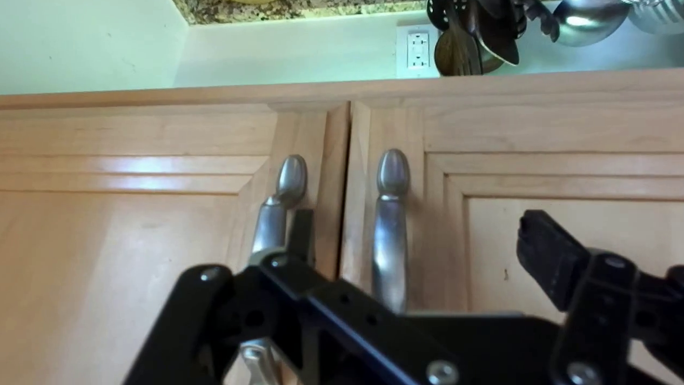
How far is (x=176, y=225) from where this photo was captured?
0.22 m

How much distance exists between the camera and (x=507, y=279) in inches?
7.05

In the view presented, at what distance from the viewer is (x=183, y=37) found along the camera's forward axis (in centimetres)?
72.9

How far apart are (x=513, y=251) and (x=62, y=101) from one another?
317mm

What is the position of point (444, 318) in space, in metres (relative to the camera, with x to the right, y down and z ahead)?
(0.025, 0.030, 0.095)

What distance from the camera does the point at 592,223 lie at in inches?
7.26

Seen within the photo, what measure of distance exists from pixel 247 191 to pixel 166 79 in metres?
0.56

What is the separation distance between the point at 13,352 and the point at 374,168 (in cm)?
21.1

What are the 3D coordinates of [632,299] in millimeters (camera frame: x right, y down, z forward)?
(68, 25, 92)

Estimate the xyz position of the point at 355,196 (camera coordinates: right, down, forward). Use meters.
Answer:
(0.007, 0.002, 0.199)

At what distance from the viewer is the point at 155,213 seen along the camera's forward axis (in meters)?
0.23

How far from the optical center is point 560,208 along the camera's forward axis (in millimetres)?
190

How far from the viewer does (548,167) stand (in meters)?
0.20

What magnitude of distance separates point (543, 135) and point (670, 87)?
2.94 inches

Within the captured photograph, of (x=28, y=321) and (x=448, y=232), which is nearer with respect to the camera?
(x=448, y=232)

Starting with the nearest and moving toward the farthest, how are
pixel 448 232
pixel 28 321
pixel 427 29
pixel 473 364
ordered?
pixel 473 364 < pixel 448 232 < pixel 28 321 < pixel 427 29

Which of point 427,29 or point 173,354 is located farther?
point 427,29

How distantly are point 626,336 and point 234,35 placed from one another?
75.5cm

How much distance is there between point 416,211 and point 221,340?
112 mm

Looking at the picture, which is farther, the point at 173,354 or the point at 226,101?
the point at 226,101

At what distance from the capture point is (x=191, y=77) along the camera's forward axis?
2.298ft

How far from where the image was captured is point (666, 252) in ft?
0.57

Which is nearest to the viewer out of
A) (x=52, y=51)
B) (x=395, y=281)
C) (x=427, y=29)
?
(x=395, y=281)
